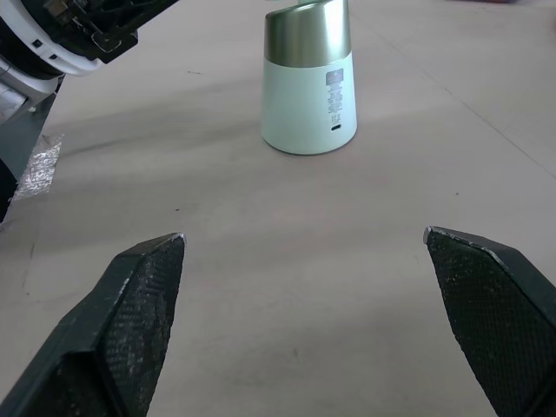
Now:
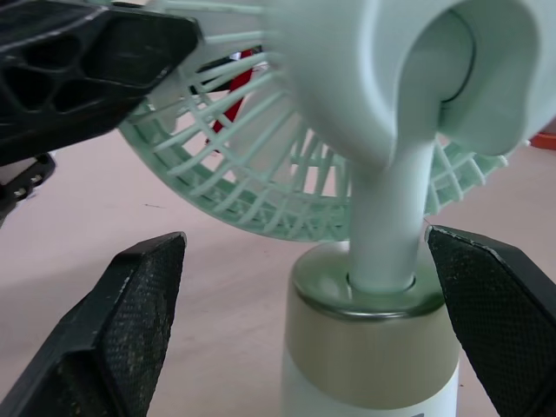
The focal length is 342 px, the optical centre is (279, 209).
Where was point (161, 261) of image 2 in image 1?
on the gripper
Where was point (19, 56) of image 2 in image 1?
moved
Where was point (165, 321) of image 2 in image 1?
on the gripper
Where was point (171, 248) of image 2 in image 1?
on the gripper
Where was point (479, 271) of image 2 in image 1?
on the gripper
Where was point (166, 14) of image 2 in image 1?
out of view
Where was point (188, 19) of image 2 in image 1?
out of view
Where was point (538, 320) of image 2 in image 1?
on the gripper
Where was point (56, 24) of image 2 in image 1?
out of view
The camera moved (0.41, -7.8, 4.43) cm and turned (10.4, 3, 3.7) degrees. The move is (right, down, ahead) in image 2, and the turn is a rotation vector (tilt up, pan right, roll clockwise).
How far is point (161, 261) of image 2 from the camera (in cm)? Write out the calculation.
In image 1: it moves with the camera, so can't triangulate
Estimated depth ≈ 8.2 cm
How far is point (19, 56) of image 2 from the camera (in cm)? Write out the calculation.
In image 1: it moved, so can't triangulate
Estimated depth ≈ 6.3 cm
